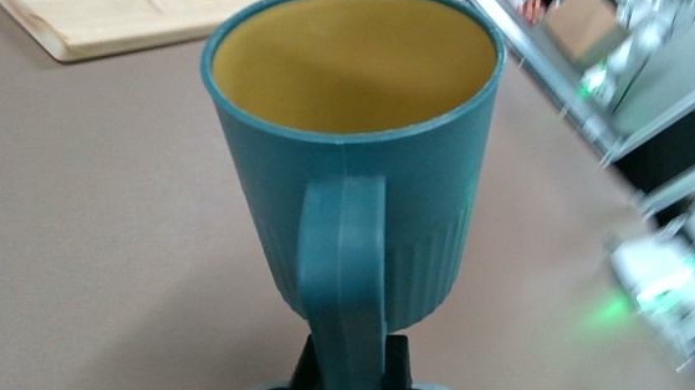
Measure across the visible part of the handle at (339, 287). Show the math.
Physical size ~ 1.6 cm
Edges: (299, 287), (383, 287)
Size in pixels = 383 - 299 = 84 px
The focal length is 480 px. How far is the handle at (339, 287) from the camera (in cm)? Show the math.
Depth = focal length * physical size / size in pixels = 480 * 1.6 / 84 = 9.1 cm
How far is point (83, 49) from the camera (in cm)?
31.1
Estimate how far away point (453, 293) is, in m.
0.452
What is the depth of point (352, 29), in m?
0.153
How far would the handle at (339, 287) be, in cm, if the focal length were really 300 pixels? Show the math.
Depth = focal length * physical size / size in pixels = 300 * 1.6 / 84 = 5.7 cm
